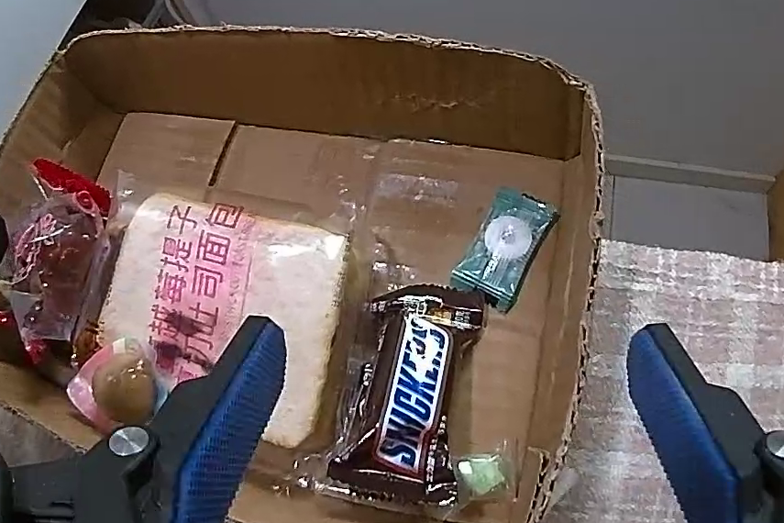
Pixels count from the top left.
For the cardboard box at 267,112 to end up horizontally centred in the image, which way sideways does it need to move?
(1) right
(2) left

1

Does the teal packet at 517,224 have to move left or right to be centred horizontally in the picture?
(1) left
(2) right

1

To head to the cardboard box at 267,112, should the teal packet move down or up in the image?
(1) down
(2) up

2

Is the teal packet narrow enough to grasp if the fingers open to 1cm?
(1) Yes
(2) No

2

